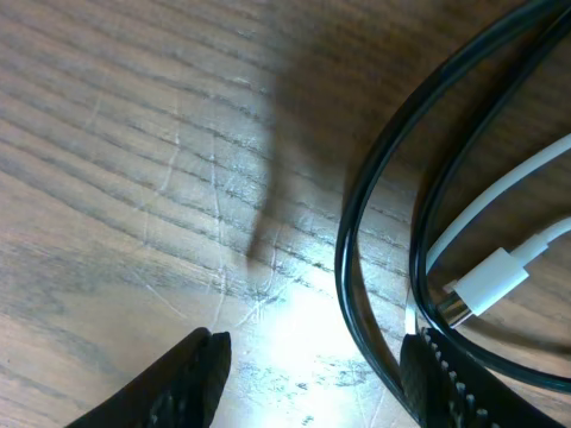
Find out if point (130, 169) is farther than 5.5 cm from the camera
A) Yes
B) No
A) Yes
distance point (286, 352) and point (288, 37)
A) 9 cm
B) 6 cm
A) 9 cm
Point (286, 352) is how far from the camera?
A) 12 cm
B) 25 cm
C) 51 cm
A) 12 cm
